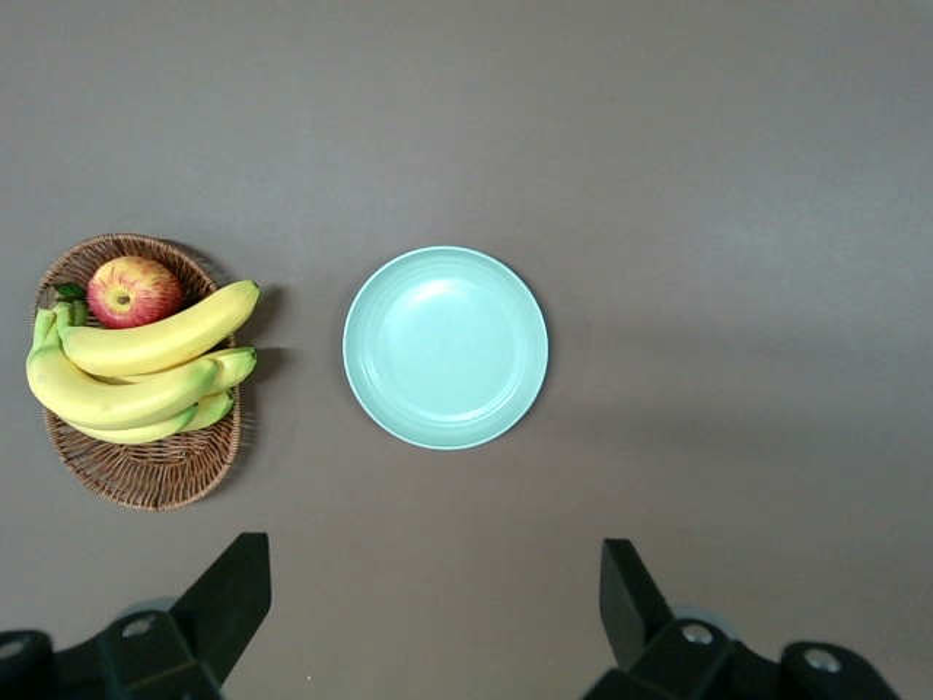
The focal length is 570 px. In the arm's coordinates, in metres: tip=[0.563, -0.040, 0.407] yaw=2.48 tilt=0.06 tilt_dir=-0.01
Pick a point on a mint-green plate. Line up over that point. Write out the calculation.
Mint-green plate: at (445, 334)
Spot straight below the gripper: (479, 368)
Offset right in the picture ≈ -0.033 m
Offset up in the picture ≈ 0.035 m
Picture right, in the arm's axes = (cos(yaw), sin(yaw)) = (cos(2.48), sin(2.48)) = (-0.789, 0.614)
Picture up, in the arm's axes = (-sin(yaw), cos(yaw)) = (-0.614, -0.789)
Move = offset right * picture right + offset up * picture up = -0.033 * (-0.789, 0.614) + 0.035 * (-0.614, -0.789) = (0.005, -0.048) m
Goal = tip + move = (0.563, -0.040) + (0.005, -0.048) = (0.568, -0.088) m
Length of the move = sqrt(0.005^2 + (-0.048)^2) = 0.048 m
Already lined up (within 0.02 m)? 0.048 >= 0.02, so no
